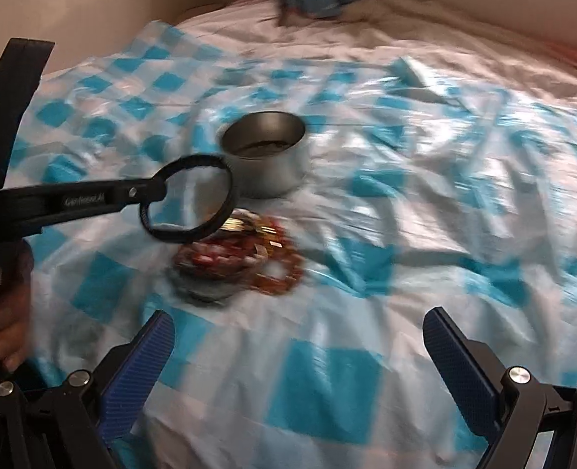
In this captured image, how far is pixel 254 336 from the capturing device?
183 mm

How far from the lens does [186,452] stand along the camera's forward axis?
0.13m

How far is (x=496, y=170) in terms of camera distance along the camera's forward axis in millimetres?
281

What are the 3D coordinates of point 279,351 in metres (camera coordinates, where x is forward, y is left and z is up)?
(0.172, 0.006, -0.069)

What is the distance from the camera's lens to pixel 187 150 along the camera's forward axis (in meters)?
0.36

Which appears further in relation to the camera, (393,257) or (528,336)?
(393,257)

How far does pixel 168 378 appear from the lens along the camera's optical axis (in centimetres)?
16.3

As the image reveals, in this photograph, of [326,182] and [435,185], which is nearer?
[435,185]

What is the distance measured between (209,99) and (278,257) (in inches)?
13.93

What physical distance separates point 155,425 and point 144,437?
0.01m

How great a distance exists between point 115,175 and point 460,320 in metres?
0.42

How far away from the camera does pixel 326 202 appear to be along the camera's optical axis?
11.35 inches

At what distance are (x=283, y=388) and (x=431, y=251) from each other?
159 millimetres

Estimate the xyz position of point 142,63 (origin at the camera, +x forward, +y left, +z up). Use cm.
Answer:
(52.3, 31.3, 35.8)

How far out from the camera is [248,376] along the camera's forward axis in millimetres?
161

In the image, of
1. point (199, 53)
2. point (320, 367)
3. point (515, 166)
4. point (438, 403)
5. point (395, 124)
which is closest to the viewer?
point (438, 403)

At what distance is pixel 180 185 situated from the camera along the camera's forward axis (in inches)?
11.81

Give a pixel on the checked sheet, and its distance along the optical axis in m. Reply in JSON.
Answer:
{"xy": [446, 243], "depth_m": 0.231}
